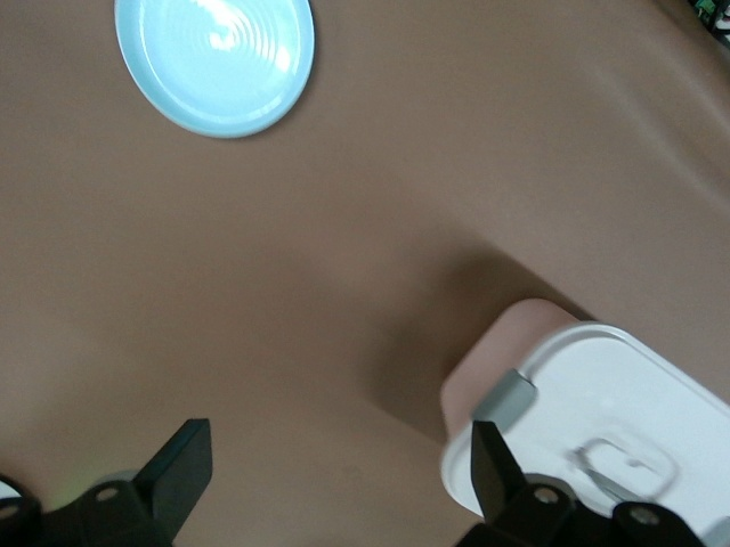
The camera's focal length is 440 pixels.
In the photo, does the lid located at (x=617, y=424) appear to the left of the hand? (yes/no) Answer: no
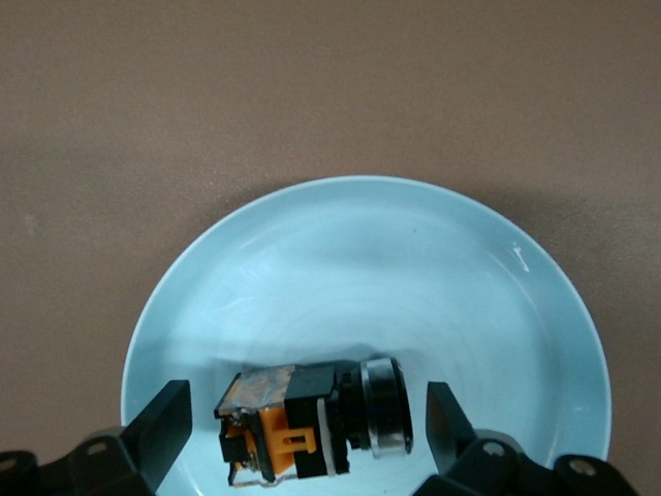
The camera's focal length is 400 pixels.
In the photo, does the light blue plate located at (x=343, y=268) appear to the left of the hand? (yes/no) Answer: no
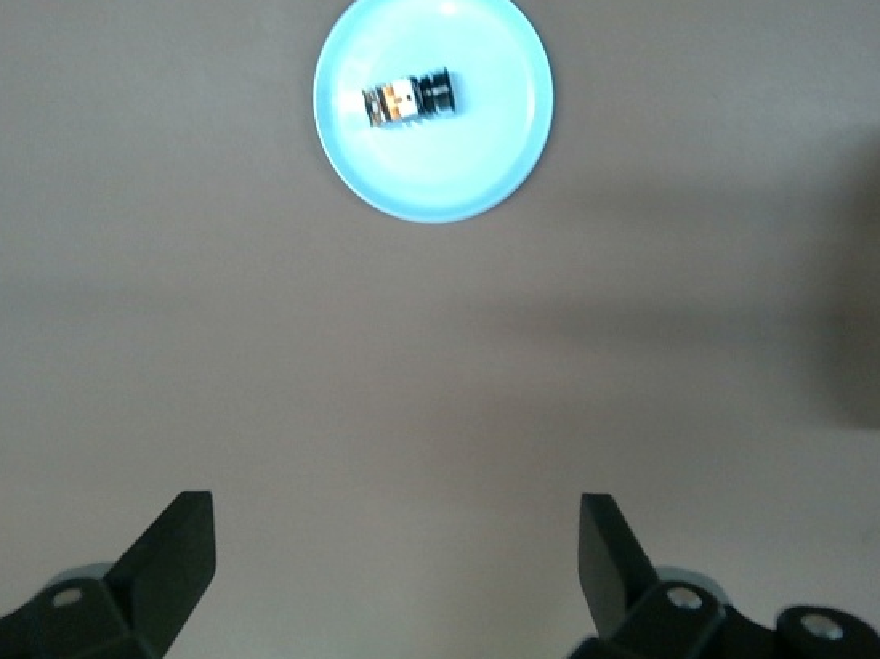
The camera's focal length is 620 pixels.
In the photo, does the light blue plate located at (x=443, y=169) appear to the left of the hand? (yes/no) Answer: no
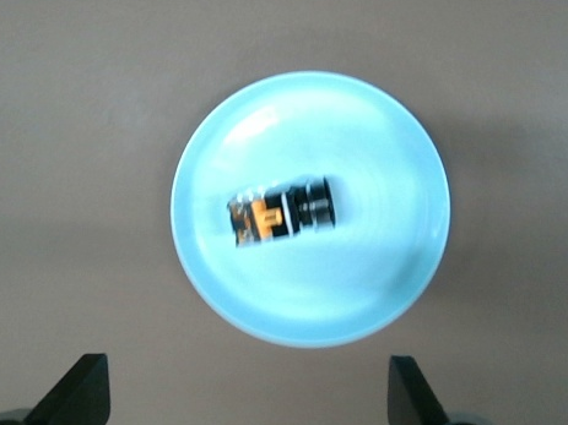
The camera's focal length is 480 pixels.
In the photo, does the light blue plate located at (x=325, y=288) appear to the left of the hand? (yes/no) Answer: no
